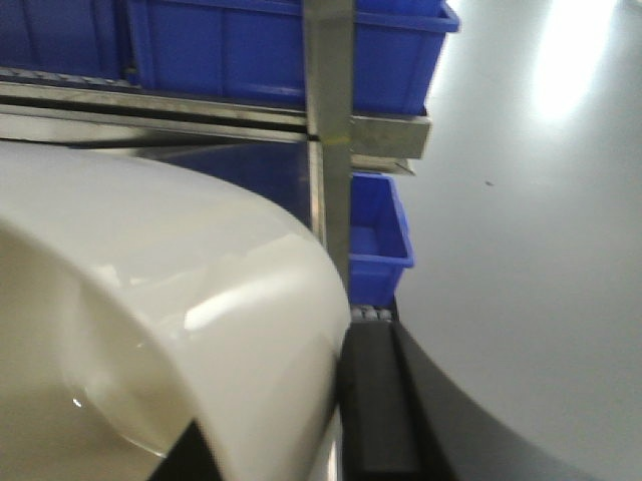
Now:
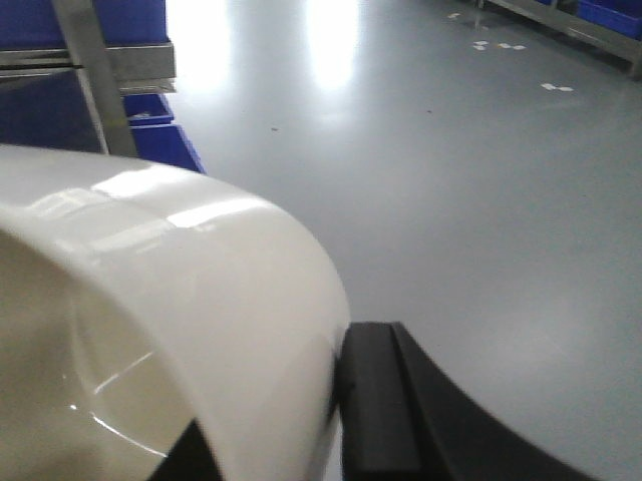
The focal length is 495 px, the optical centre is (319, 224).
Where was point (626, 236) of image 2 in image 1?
out of view
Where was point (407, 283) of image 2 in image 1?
[505, 357]
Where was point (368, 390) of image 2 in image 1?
on the gripper
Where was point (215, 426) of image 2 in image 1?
on the gripper
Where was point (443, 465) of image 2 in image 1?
on the gripper
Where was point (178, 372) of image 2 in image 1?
on the gripper
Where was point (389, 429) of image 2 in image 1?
on the gripper
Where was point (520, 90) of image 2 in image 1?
out of view
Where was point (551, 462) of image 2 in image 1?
on the gripper
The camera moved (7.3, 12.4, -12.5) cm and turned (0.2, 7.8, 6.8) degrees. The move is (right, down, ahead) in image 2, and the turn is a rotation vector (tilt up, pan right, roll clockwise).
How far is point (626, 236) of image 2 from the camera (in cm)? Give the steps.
In image 1: out of view, so can't triangulate
Depth ≈ 161.1 cm
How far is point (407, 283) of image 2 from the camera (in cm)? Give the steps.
In image 1: (505, 357)
Lens distortion: small
With the camera's turn undone = (505, 357) rotated by (-0.2, -7.8, -6.8) degrees = (445, 335)
Shift in y = 335 - 283 = 52 px
Pixels from centre = 335 - 224 = 111 px
Depth = (focal length × move down - pixels from centre × move ahead) / shift = (495 × 12.4 - 111 × (-12.5)) / 52 = (6138 - (-1387.5)) / 52 = 7525.5 / 52 = 144.7 cm
